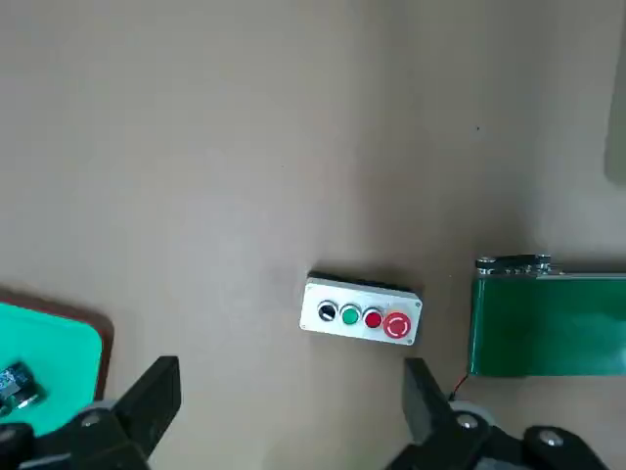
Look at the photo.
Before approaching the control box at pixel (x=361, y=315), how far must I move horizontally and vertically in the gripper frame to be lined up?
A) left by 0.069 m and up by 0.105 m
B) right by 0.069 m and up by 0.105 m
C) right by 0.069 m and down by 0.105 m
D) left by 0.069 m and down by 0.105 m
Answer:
C) right by 0.069 m and down by 0.105 m
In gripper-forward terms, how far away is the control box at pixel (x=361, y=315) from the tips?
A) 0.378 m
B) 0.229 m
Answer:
A) 0.378 m
